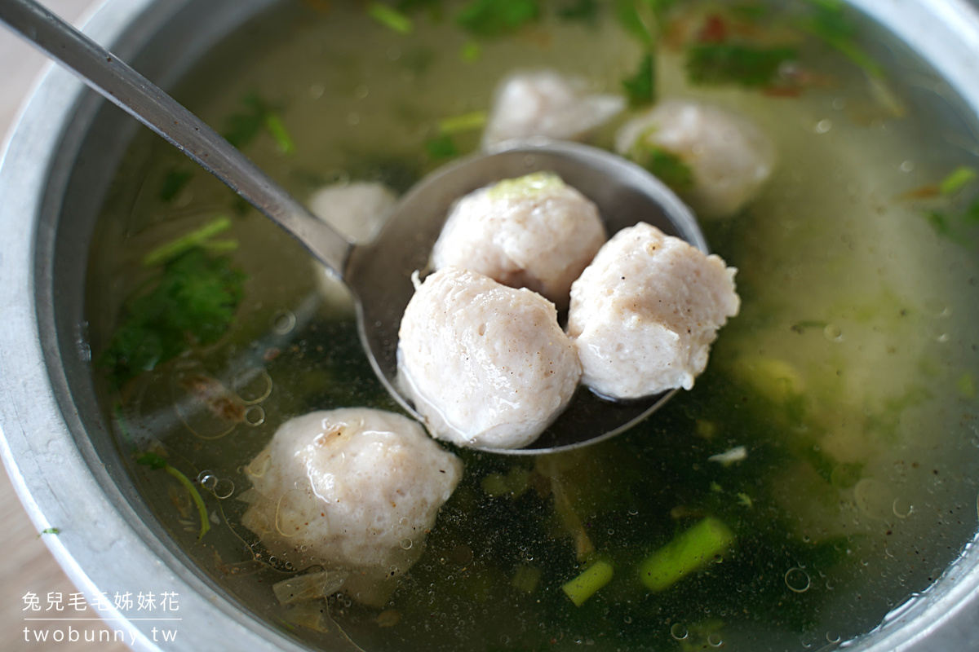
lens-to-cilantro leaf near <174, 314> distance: 20 centimetres
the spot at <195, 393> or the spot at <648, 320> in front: the spot at <648, 320>
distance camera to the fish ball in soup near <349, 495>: 17 centimetres
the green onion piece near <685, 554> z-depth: 17 centimetres
